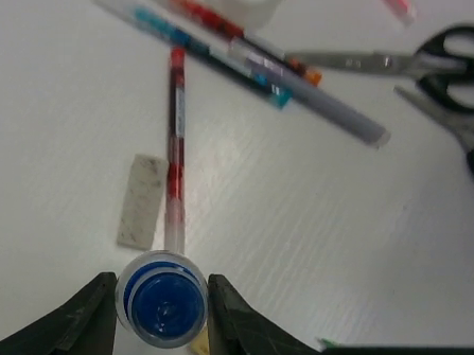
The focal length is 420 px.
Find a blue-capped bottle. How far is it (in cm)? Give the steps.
Pixel: (160, 294)
Edges: (161, 251), (161, 347)
Size in the image = 347 - 251 = 96 px
True size ≈ 3.3 cm
Distance from the camera = focal length · true size / size in the image = 420 · 3.3 / 96 = 14.4 cm
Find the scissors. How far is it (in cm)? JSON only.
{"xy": [436, 68], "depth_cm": 28.0}
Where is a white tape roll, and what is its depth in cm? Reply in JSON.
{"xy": [248, 11], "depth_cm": 26.8}
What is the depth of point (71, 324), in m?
0.097
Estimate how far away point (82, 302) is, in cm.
11.4
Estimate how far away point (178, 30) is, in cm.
25.9
